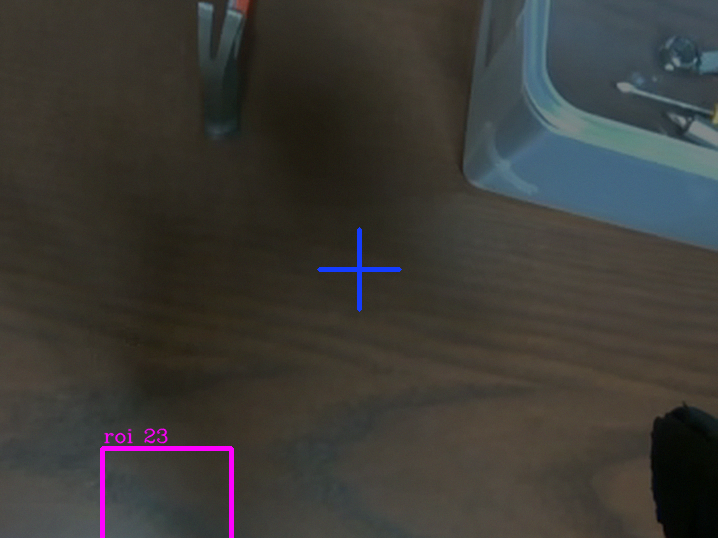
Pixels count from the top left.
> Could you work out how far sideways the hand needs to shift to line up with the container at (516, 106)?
6.2 cm right
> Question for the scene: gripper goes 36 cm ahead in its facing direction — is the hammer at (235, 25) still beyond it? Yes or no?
no
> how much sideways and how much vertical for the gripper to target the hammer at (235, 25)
3.9 cm left; 2.3 cm up
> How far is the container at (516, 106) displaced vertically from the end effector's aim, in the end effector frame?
0.3 cm up
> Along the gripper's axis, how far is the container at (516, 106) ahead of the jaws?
about 14.9 cm
